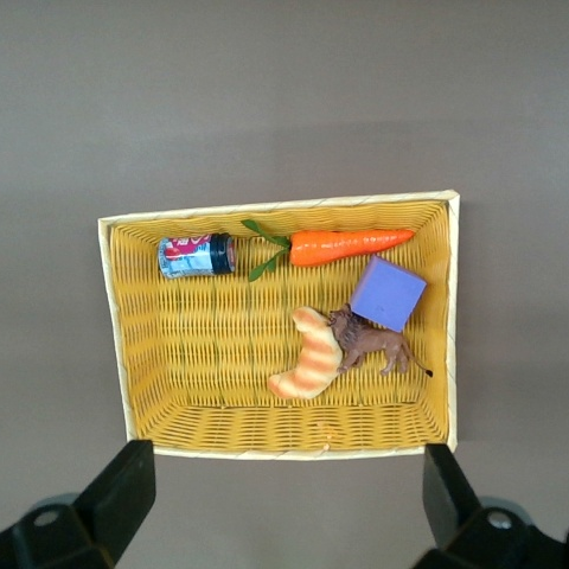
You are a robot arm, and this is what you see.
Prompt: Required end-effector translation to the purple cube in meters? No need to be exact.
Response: right by 0.08, then up by 0.02, then forward by 0.33

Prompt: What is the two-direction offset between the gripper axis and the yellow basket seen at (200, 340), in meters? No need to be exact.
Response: left by 0.14, then down by 0.06

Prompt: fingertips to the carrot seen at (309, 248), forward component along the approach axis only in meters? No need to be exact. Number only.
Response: 0.36

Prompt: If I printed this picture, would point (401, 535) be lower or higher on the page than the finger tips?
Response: Lower.

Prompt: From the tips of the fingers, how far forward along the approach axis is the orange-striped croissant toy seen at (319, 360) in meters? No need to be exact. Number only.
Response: 0.37

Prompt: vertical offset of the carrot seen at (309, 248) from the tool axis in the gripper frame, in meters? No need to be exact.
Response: up by 0.06

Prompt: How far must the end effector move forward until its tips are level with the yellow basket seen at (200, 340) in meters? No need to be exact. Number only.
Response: 0.41

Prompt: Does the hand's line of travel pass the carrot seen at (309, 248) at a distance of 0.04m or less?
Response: No.

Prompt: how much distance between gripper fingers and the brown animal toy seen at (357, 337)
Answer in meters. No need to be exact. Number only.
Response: 0.37

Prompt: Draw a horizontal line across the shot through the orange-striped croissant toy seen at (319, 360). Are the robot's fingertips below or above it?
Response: Below.

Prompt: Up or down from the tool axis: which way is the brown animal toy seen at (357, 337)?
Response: down

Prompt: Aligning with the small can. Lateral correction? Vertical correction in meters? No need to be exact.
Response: left by 0.12, then up by 0.05

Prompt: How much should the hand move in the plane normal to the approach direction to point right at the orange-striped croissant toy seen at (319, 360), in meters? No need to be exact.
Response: right by 0.01, then down by 0.07

